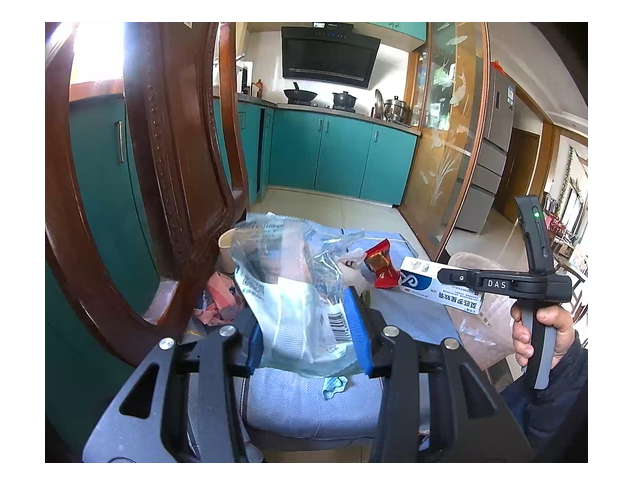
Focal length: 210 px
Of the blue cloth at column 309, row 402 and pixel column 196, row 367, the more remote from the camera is the blue cloth at column 309, row 402.
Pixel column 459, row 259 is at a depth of 36.9 cm.
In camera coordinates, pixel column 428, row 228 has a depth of 133.0 cm.
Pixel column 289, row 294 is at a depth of 9.8 cm.
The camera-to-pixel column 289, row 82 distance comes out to 174.4 cm.
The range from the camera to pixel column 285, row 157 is 171.5 cm.
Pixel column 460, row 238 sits 159.5 cm from the camera.
